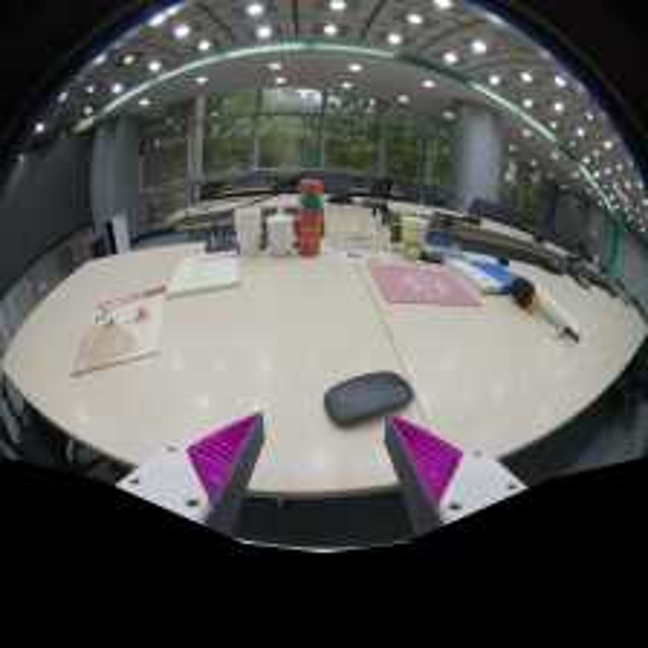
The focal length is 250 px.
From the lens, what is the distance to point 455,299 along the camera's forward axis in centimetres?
54.4

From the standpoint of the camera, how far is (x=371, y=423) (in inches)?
10.67

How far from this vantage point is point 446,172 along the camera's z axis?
4856mm

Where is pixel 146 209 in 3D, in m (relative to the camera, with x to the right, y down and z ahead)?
(-3.956, -2.516, 4.107)

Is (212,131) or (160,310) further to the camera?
(212,131)

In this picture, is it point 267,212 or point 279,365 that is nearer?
point 279,365

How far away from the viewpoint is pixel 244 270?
62.9 cm

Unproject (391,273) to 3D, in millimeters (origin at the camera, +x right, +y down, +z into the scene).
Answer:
(178, -131, 643)

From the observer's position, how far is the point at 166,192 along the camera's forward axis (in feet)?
13.293

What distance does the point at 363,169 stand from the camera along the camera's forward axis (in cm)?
474.4

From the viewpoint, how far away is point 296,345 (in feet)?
1.266

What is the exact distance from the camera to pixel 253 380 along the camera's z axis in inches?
12.57

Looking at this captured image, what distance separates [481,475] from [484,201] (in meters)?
4.226

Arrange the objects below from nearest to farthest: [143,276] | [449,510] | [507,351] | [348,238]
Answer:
[449,510] < [507,351] < [143,276] < [348,238]

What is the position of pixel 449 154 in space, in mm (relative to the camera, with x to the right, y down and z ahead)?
(3072, -4129, 4573)

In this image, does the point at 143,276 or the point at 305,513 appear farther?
the point at 305,513

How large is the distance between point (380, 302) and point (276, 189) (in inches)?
101.96

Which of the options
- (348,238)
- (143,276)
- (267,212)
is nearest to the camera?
(143,276)

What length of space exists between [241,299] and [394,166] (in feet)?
18.975

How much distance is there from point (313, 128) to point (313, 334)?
17.896ft

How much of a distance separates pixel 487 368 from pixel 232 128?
18.623ft

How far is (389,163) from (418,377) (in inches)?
230.01

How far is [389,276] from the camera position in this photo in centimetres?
63.1
